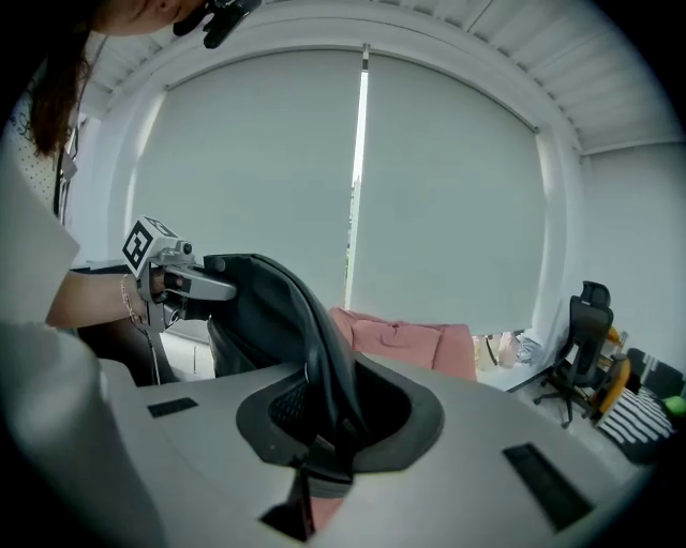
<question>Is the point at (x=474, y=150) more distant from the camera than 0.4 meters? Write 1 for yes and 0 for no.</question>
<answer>1</answer>
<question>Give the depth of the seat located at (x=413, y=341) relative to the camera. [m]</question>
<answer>0.598</answer>
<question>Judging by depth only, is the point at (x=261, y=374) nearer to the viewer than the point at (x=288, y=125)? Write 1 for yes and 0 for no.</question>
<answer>1</answer>
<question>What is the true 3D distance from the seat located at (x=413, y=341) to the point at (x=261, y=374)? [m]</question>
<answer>0.660</answer>
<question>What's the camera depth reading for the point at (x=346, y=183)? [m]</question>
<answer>0.713</answer>
